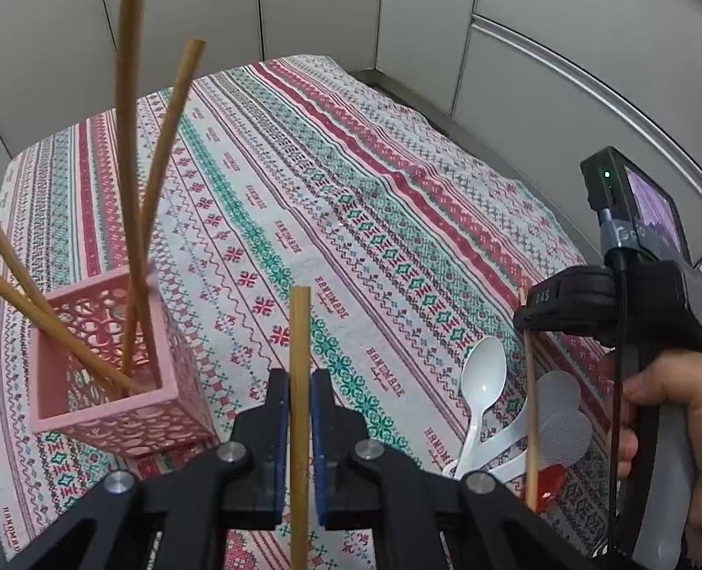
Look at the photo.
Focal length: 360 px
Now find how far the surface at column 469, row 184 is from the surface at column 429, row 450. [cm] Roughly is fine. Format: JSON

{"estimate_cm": 28}

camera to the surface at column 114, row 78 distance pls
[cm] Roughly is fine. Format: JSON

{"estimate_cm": 68}

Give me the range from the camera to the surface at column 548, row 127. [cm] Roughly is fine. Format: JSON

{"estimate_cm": 73}

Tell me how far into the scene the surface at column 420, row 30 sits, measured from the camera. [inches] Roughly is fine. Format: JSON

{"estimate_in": 36}

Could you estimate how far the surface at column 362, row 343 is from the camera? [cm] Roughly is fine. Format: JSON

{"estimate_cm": 26}

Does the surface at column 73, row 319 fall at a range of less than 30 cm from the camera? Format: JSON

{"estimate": true}

